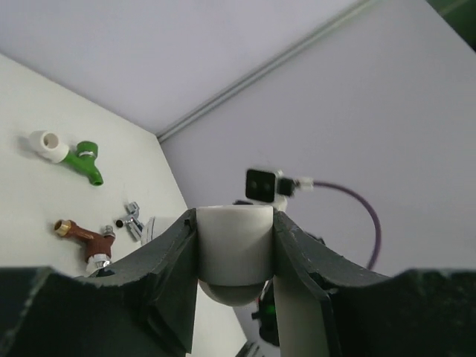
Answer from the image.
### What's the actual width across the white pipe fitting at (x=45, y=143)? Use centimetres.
approx. 4.1cm

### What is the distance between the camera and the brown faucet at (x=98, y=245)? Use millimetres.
approx. 457mm

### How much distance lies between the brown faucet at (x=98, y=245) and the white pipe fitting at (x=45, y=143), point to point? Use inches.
approx. 7.4in

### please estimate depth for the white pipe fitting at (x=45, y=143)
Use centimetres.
approx. 46.8cm

